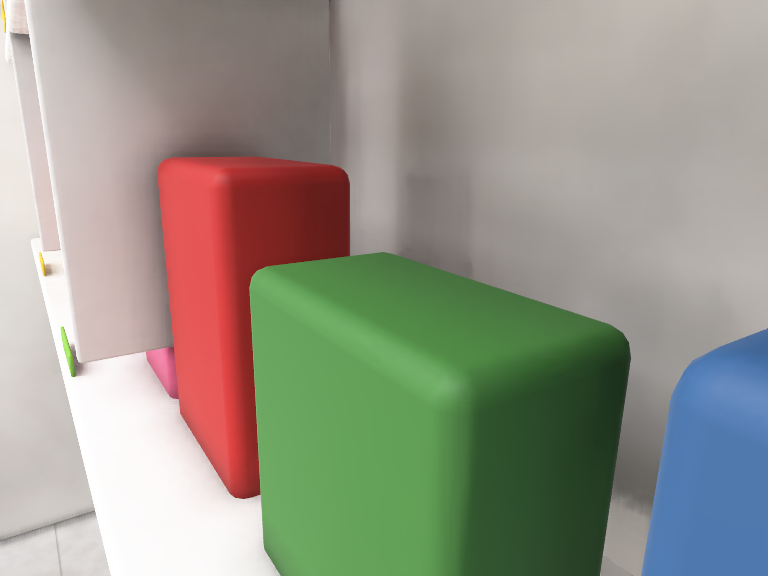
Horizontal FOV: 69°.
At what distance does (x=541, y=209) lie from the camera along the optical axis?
52.7cm

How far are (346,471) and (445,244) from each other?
0.410m

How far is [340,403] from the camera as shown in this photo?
27.7 centimetres

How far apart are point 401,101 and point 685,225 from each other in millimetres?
387

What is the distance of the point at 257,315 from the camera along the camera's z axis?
0.362 metres

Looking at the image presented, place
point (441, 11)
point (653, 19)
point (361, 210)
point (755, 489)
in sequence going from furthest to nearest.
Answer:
1. point (361, 210)
2. point (441, 11)
3. point (653, 19)
4. point (755, 489)

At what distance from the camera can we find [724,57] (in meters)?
0.377

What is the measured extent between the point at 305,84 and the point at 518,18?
248 millimetres

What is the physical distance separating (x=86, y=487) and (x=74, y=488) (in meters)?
0.036

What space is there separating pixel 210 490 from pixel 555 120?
1.482ft

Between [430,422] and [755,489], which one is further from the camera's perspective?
[430,422]

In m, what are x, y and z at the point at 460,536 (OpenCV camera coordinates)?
(0.031, 0.100, 0.223)

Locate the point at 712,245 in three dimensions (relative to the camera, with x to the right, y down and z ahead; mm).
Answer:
(238, -31, 401)

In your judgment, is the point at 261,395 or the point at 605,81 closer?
the point at 261,395

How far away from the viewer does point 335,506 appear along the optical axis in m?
0.299

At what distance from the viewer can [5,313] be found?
164.6cm

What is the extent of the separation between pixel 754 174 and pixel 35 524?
7.210ft

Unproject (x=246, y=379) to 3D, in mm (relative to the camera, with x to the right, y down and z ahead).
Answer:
(-112, 75, 452)

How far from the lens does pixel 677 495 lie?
0.436 feet

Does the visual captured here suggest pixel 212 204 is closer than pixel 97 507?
Yes

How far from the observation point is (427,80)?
640 millimetres

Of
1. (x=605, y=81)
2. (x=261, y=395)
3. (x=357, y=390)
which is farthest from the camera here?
(x=605, y=81)

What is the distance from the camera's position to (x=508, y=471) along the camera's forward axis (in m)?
0.228
